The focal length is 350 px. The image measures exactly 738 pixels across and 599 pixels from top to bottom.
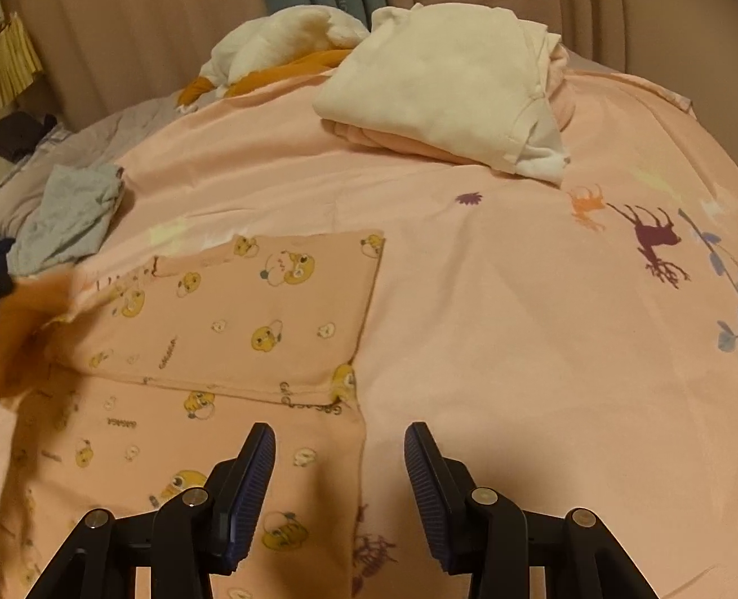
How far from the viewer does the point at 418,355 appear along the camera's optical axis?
0.213 metres

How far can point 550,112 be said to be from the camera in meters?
0.309

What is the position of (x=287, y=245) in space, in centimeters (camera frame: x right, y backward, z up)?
(-7.5, -31.4, 5.1)

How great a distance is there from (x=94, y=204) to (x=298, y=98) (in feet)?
1.276

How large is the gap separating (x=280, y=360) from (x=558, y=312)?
195mm

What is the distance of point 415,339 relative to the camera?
0.221 metres

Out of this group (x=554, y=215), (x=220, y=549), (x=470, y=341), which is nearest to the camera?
(x=220, y=549)

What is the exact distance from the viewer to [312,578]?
0.125 m

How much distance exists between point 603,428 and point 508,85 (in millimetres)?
349

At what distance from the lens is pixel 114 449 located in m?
0.191

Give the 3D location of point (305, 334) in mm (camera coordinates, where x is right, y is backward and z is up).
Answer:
(-44, -238, -24)

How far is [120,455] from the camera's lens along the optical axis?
187mm

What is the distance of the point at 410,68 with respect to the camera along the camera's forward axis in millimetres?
348

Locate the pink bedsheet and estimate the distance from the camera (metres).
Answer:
(514,322), 0.218 metres

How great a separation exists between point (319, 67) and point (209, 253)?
1.276 feet

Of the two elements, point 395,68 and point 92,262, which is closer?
point 395,68

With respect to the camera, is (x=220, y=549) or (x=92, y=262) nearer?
(x=220, y=549)

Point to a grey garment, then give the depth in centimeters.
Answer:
(69, 216), 44.0 centimeters

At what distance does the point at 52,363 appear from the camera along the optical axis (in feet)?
0.876
